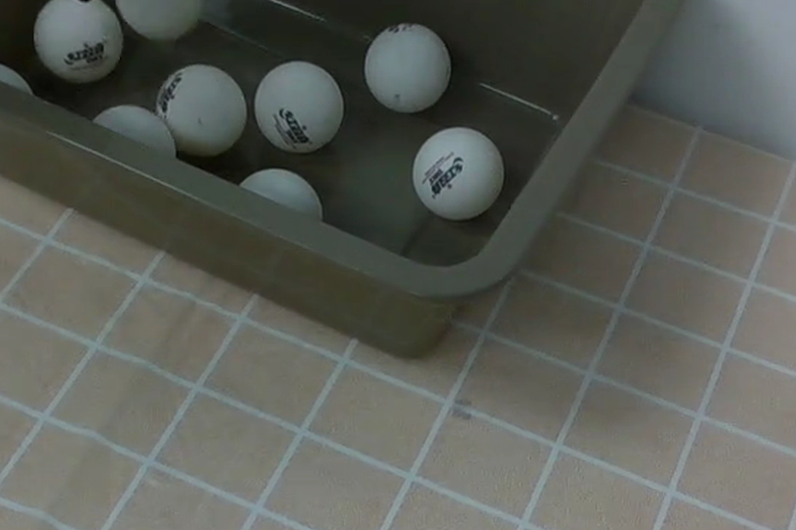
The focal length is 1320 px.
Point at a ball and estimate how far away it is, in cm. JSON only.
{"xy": [406, 60], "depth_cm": 60.4}
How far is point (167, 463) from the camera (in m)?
0.52
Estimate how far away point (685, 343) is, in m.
0.57
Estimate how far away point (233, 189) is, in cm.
47.9
